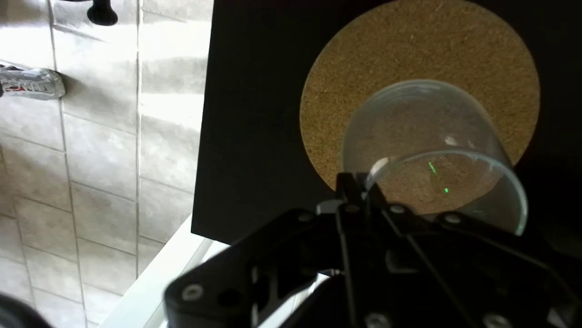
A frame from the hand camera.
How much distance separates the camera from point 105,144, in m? 1.27 metres, roughly.
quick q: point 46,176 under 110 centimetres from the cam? no
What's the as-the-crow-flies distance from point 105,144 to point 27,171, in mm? Close to 442 millimetres.
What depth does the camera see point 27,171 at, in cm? It's roughly 141 centimetres from the lens.
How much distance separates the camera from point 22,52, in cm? Depth: 114 centimetres.
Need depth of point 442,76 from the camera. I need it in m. Approximately 0.26 metres.
